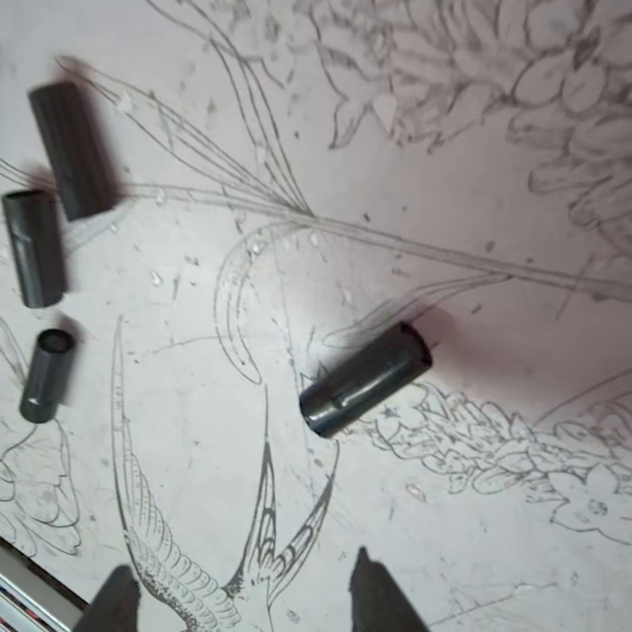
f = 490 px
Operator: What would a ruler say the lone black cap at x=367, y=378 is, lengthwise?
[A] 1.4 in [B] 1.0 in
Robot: A
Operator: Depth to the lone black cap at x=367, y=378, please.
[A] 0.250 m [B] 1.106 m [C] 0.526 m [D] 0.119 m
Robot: D
